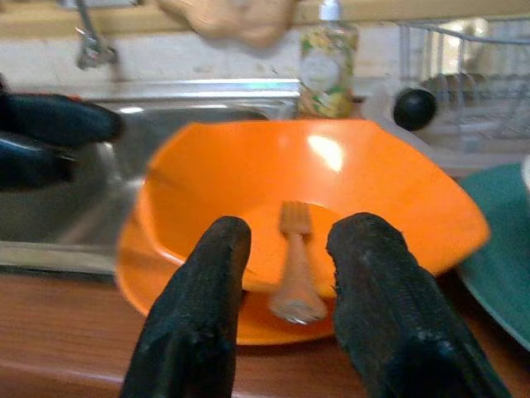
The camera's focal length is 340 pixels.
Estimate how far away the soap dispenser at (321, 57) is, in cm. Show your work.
Physical span: about 7.2 cm
Edges: (302, 56), (353, 60)
Span in pixels = sqrt((353 - 302)^2 + (60 - 56)^2) = 51 px
Depth = focal length * physical span / span in pixels = 340 * 7.2 / 51 = 48.0 cm
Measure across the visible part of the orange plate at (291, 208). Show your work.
Physical span: about 17.9 cm
Edges: (139, 208), (478, 208)
Span in pixels = 478 - 139 = 339 px
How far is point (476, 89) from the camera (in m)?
0.446
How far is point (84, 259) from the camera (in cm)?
24.0
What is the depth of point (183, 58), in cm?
62.9
